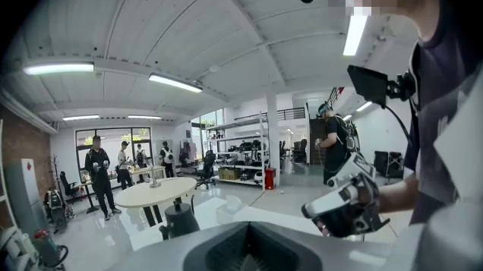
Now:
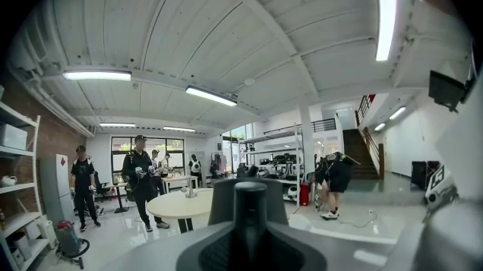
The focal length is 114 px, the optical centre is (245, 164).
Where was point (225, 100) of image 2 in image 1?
[190, 87]
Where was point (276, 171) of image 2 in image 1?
[243, 158]
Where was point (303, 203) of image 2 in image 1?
[268, 187]
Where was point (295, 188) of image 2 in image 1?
[260, 173]
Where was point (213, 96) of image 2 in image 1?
[177, 82]
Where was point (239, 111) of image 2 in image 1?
[207, 98]
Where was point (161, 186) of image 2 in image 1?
[129, 179]
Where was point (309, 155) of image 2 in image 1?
[273, 142]
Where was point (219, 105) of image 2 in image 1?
[184, 92]
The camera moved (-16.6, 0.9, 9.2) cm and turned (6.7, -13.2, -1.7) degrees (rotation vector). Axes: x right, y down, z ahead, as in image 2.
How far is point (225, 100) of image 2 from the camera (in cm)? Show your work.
In image 1: (190, 87)
Lens distortion: too large to triangulate
Depth ≈ 233.0 cm
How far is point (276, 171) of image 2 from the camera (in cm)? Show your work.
In image 1: (243, 158)
Lens distortion: small
Corrected for the turn = (243, 158) rotated by (-6.7, 13.2, 1.7) degrees = (270, 172)
Parallax in x = 270 - 276 = -6 px, too small to triangulate
Depth ≈ 323.1 cm
